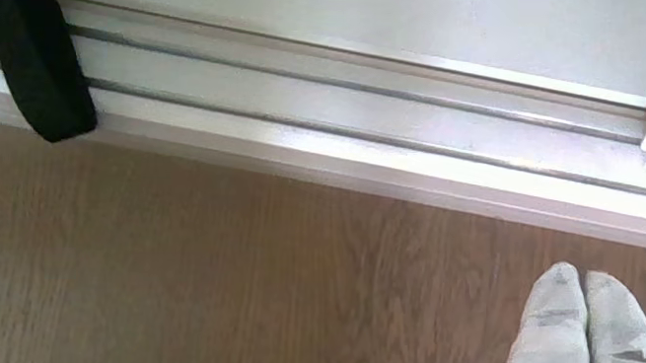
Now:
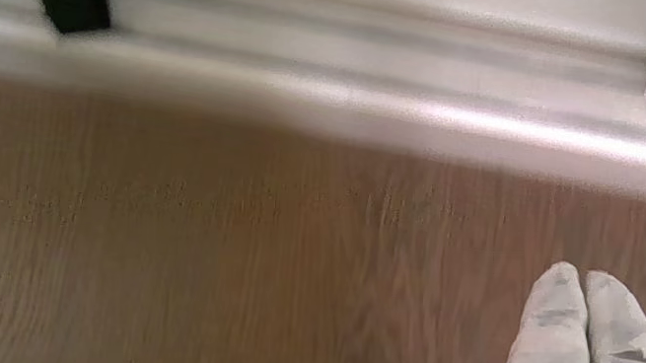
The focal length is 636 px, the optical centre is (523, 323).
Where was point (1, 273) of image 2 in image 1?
out of view
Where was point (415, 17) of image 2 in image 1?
[411, 69]
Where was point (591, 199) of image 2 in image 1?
[587, 248]
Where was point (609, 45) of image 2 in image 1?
[605, 99]
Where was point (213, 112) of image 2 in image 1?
[207, 159]
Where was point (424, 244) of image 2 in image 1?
[419, 292]
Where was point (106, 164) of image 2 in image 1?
[99, 210]
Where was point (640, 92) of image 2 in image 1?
[636, 147]
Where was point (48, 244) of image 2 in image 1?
[41, 290]
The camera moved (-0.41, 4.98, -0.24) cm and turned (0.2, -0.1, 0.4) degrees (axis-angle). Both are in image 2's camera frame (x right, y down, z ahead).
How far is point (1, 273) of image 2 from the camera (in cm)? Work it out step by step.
In image 1: out of view, so can't triangulate
Depth by eye ≈ 60.0 cm
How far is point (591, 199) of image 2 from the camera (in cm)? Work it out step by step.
In image 1: (587, 248)
Lens distortion: small
With the camera's turn undone = (587, 248) rotated by (-0.2, 0.1, -0.4) degrees = (588, 250)
Shift in y = 250 − 199 = 51 px
Pixels from centre = 250 − 323 = -73 px
Depth = (focal length × move down − pixels from centre × move ahead) / shift = (636 × 4.98 − (-73) × (-0.24)) / 51 = (3167.28 − 17.52) / 51 = 3149.76 / 51 = 61.8 cm
